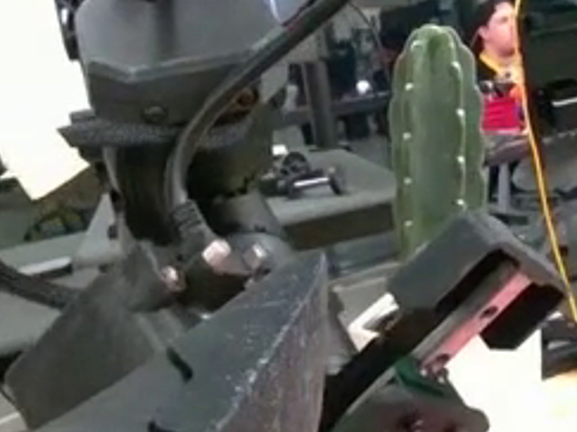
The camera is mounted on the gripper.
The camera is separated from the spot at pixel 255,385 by 7 cm.
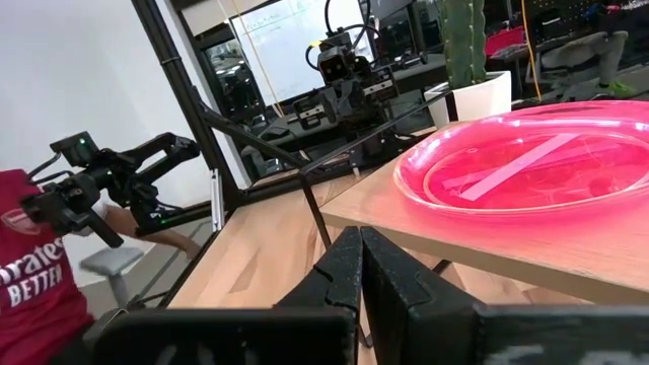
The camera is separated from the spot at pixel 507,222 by 16 cm.
